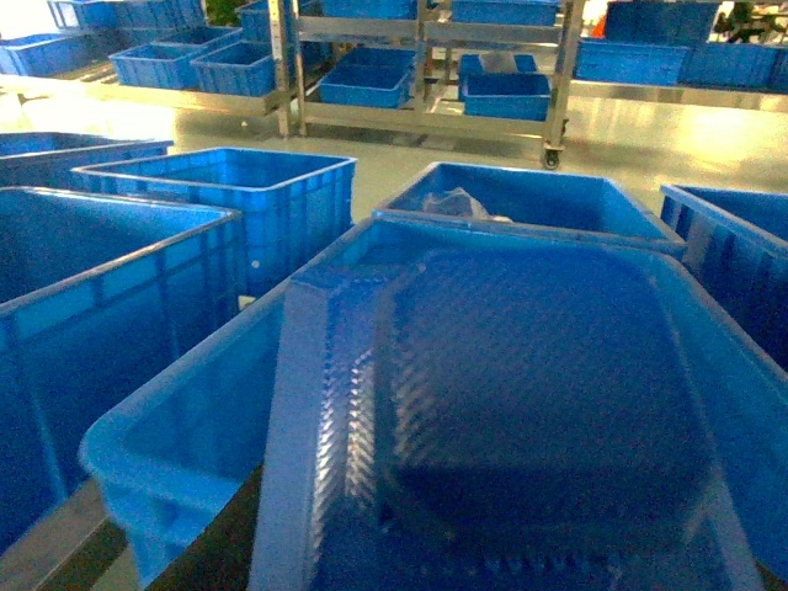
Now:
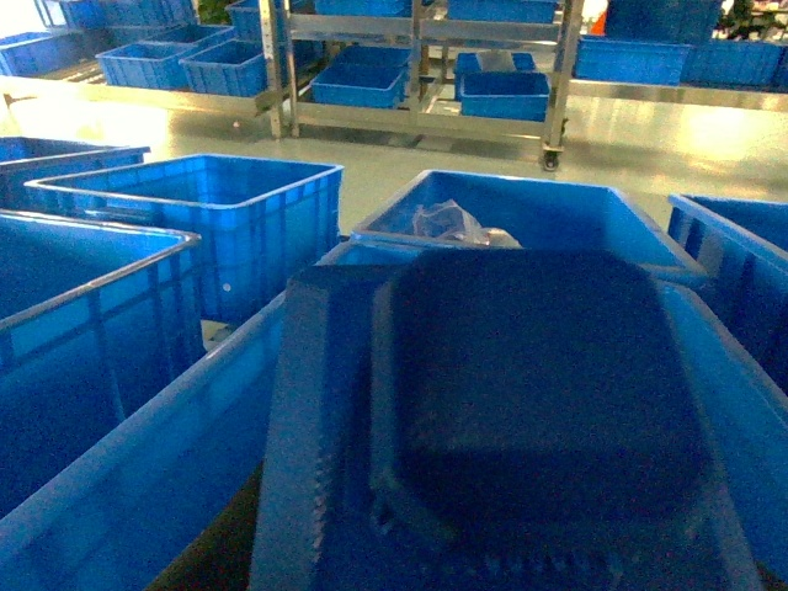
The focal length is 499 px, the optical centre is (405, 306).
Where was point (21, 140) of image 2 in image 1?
[52, 135]
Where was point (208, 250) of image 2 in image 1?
[241, 228]
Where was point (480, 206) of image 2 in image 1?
[486, 194]
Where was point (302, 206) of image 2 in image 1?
[320, 193]
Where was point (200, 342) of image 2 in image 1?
[237, 307]
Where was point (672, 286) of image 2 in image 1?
[658, 255]
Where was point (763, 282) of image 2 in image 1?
[741, 256]
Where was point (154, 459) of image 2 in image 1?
[237, 363]
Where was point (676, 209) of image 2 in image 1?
[667, 198]
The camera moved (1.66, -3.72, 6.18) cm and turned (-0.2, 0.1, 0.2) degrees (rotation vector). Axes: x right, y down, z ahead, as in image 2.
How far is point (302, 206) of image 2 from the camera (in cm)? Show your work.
In image 1: (320, 193)
Lens distortion: small
Without the rotation = (320, 193) rotated by (0.2, -0.1, -0.2) degrees = (319, 191)
Shift in x = 319 − 302 = 17 px
Pixels from centre = 319 − 405 = -86 px
Depth = (focal length × move right − pixels from centre × move ahead) ÷ shift = (499 × 1.66 − (-86) × 6.18) ÷ 17 = (828.34 − (-531.48)) ÷ 17 = 1359.82 ÷ 17 = 80.0 cm
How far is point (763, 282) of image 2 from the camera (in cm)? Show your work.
In image 1: (741, 256)
Lens distortion: small
Without the rotation = (741, 256) rotated by (0.2, -0.1, -0.2) degrees = (740, 253)
Shift in y = 253 − 282 = -29 px
Pixels from centre = 253 − 306 = -53 px
Depth = (focal length × move down − pixels from centre × move ahead) ÷ shift = (499 × (-3.72) − (-53) × 6.18) ÷ (-29) = (-1856.28 − (-327.54)) ÷ (-29) = -1528.74 ÷ (-29) = 52.7 cm
